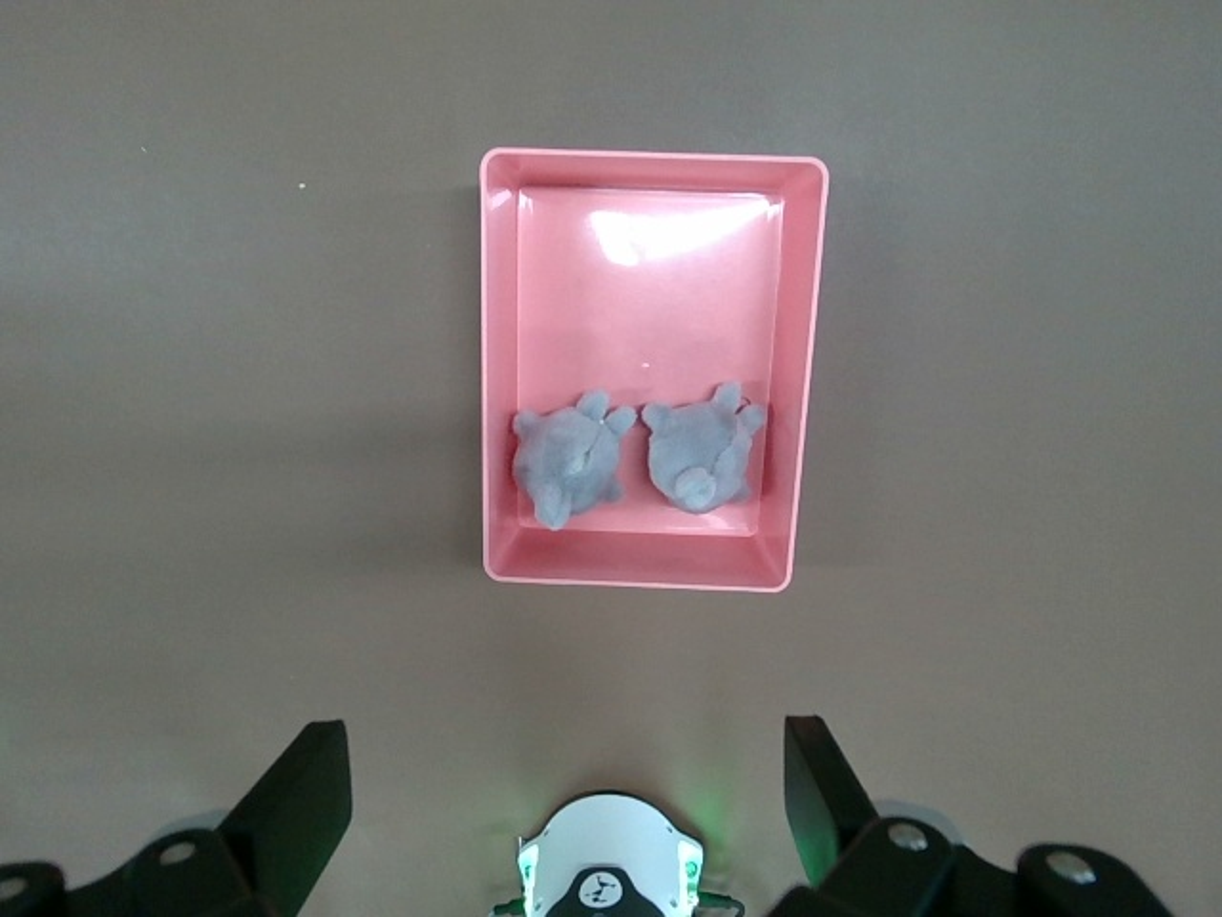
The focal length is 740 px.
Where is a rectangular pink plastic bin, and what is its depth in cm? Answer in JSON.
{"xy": [652, 276], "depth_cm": 62.3}
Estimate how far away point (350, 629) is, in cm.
71.2
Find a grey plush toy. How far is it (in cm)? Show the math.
Position in the image: (566, 459)
Edge pixels: (516, 477), (619, 447)
Size in pixels = sqrt((619 - 516)**2 + (477 - 447)**2) = 107 px
Actual size ~ 8.8 cm
Distance = focal length * actual size / size in pixels = 740 * 8.8 / 107 = 60.9 cm
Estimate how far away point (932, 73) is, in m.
0.57
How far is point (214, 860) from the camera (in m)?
0.10
